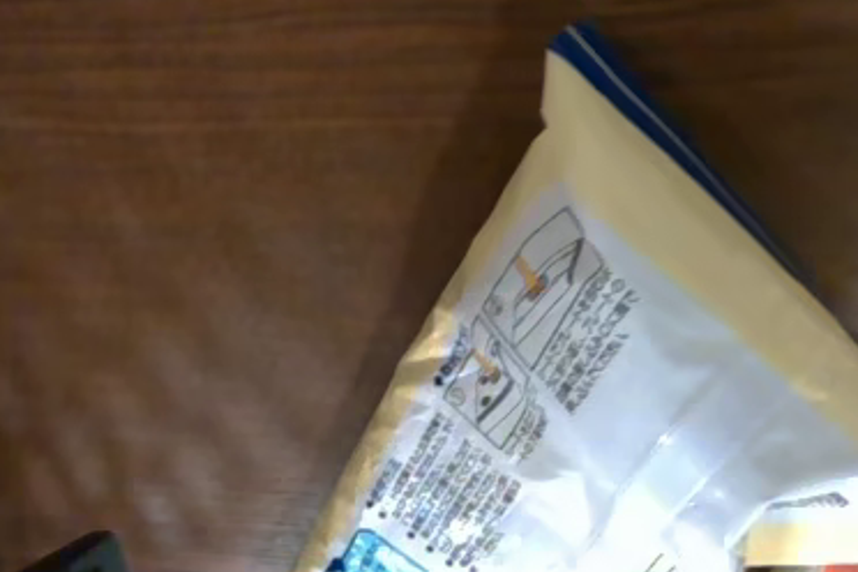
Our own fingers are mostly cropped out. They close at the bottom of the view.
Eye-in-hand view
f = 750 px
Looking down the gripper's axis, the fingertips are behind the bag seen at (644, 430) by 0.04 metres.
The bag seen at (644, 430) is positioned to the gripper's right.
